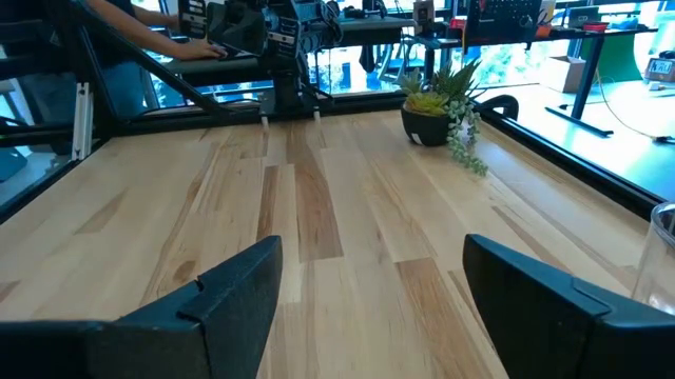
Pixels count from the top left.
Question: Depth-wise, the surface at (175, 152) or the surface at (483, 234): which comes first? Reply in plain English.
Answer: the surface at (483, 234)

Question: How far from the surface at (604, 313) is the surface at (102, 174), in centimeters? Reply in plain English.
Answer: Approximately 63.2 centimetres.

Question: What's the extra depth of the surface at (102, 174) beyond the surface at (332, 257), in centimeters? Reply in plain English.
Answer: About 19.4 centimetres.

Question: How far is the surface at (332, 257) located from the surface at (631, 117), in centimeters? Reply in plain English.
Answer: Just about 369.6 centimetres.

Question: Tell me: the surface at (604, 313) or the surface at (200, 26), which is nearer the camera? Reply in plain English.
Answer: Should be the surface at (604, 313).

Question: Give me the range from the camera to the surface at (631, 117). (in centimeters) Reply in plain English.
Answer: I'd estimate 295.0 centimetres.

